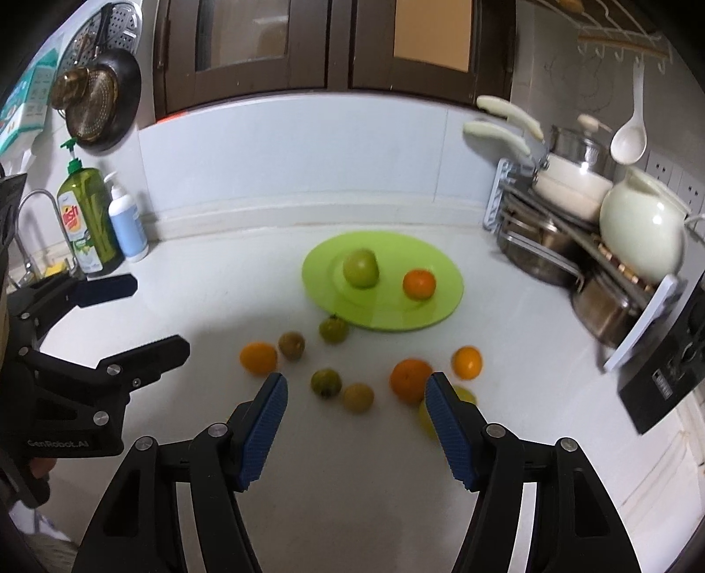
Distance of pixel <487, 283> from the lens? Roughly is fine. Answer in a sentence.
In this image, the depth of pixel <487, 283> is roughly 16 inches.
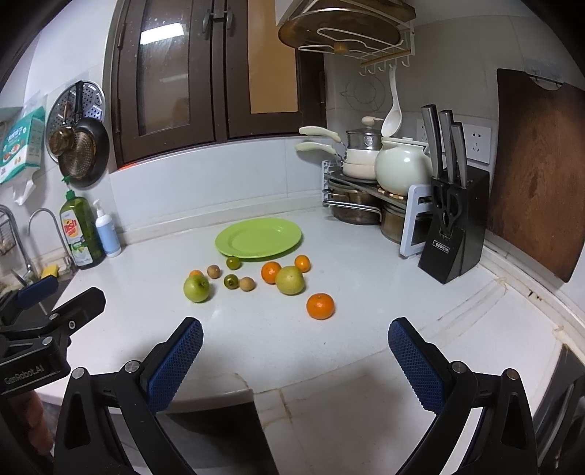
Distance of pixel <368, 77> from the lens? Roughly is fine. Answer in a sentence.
In this image, the depth of pixel <368, 77> is roughly 21 inches.
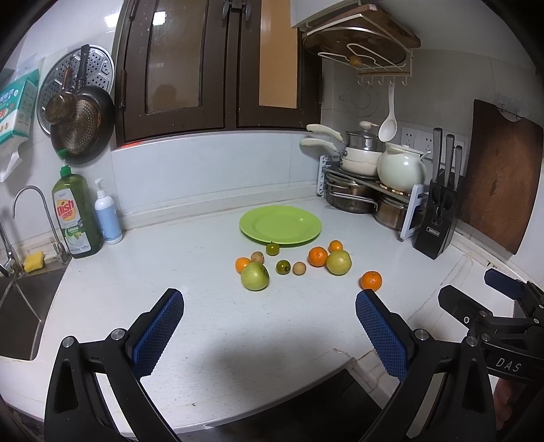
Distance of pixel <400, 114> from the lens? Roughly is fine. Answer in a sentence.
In this image, the depth of pixel <400, 114> is roughly 23 inches.
